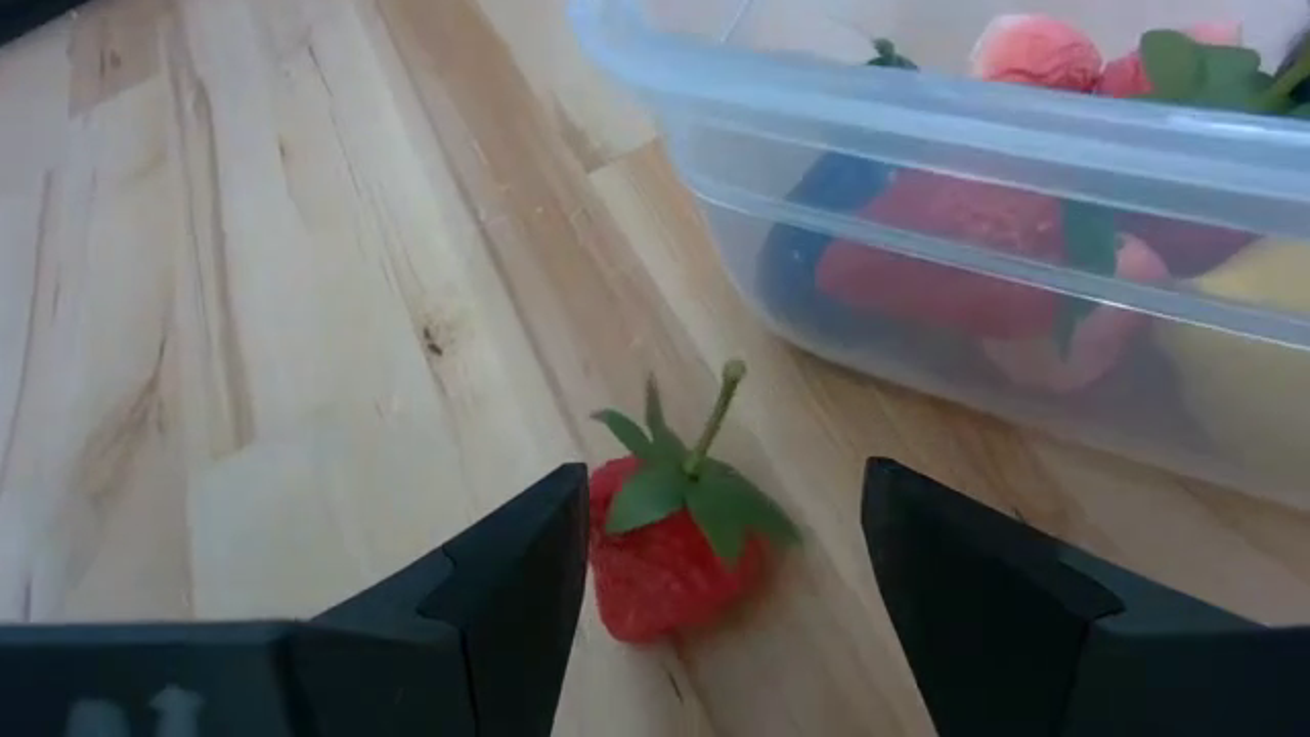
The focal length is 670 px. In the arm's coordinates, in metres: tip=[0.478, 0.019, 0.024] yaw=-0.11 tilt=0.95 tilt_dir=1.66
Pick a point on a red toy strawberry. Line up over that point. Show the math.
Red toy strawberry: at (688, 525)
Going straight down, the gripper lands at: (740, 526)
Offset right in the image ≈ -0.010 m
Offset up in the image ≈ 0.000 m
Image right, in the arm's axes = (cos(yaw), sin(yaw)) = (cos(-0.11), sin(-0.11)) = (0.994, -0.110)
Image up, in the arm's axes = (-sin(yaw), cos(yaw)) = (0.110, 0.994)
Move = offset right × image right + offset up × image up = -0.010 × (0.994, -0.110) + 0.000 × (0.110, 0.994) = (-0.010, 0.001) m
Target = tip + move = (0.478, 0.019) + (-0.010, 0.001) = (0.468, 0.020) m
Distance to move = √((-0.010)² + 0.001²) = 0.010 m
Lined up before moving (within 0.02 m)? 0.010 < 0.02, so yes
